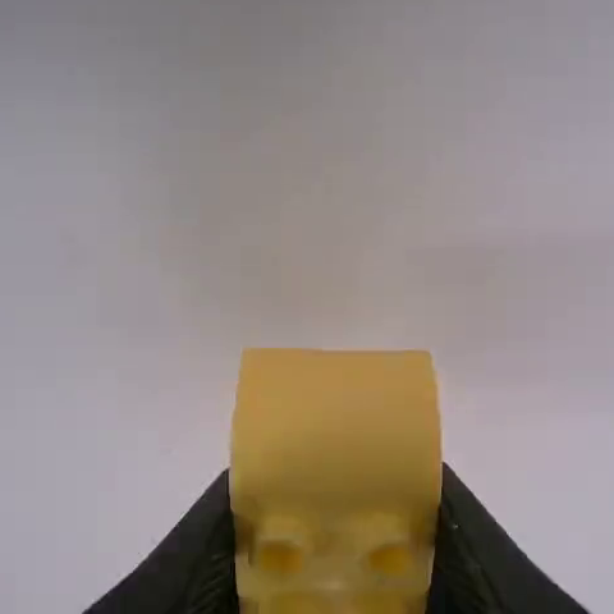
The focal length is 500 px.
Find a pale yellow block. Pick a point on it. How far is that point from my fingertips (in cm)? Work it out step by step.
Where the fingertips would meet: at (335, 493), depth ≈ 9.5 cm
Pale yellow block: at (338, 447), depth ≈ 7.7 cm
Ahead = object depth − fingertip depth = 7.7 − 9.5 = -1.8 cm
Right of the fingertips ≈ 0.0 cm
Down from the fingertips ≈ -1.4 cm
Distance = √(ahead² + right² + down²) = √((-1.8)² + 0.0² + (-1.4)²) = 2.3 cm
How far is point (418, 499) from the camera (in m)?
0.076
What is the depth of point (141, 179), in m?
0.112
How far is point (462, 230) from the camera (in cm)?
13.0
